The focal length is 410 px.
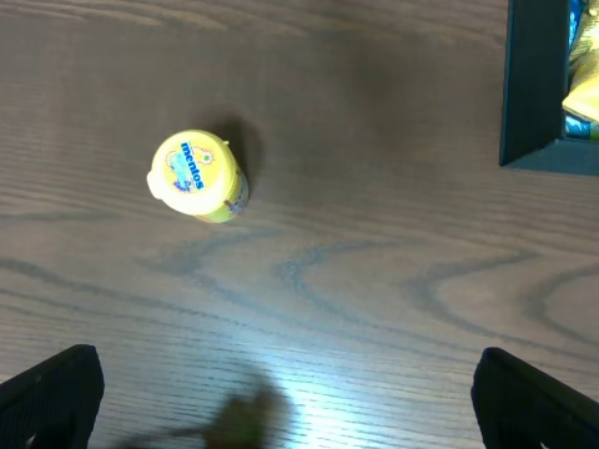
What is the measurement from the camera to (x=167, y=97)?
36.1 centimetres

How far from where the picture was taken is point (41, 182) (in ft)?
1.157

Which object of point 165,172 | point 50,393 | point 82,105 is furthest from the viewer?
point 82,105

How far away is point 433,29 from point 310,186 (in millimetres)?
181

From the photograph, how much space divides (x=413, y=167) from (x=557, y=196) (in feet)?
0.405

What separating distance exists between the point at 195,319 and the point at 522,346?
0.896ft

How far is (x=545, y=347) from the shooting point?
0.339 meters

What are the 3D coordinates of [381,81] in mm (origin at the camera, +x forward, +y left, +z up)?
(362, -72, 127)

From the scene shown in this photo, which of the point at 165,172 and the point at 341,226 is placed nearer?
the point at 165,172

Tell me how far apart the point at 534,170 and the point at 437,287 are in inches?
5.16

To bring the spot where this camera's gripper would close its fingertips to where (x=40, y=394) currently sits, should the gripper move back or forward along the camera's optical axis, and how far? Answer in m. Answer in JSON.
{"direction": "back", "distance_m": 0.022}

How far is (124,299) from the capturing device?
34.3cm

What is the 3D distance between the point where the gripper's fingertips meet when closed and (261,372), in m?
0.260

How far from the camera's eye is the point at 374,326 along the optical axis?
341mm

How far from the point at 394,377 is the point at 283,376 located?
9.2 centimetres

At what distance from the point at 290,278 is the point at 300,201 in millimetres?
67

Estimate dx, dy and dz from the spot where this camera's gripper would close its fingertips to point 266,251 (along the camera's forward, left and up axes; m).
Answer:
(0.252, 0.024, 0.011)

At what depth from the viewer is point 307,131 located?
35.7 centimetres

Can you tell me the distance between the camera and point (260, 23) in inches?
14.48

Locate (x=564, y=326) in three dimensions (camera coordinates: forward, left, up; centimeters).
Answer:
(34.1, -21.8, -8.4)

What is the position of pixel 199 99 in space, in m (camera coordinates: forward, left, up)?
(0.360, 0.091, 0.113)

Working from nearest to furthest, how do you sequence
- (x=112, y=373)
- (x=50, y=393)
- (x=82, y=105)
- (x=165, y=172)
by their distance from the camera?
(x=50, y=393)
(x=165, y=172)
(x=112, y=373)
(x=82, y=105)

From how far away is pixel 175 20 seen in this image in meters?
0.368

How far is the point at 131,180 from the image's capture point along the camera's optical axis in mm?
353

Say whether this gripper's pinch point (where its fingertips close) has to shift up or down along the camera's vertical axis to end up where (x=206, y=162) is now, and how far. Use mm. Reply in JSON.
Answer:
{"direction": "up", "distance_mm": 74}

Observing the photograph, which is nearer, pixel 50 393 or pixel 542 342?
pixel 50 393
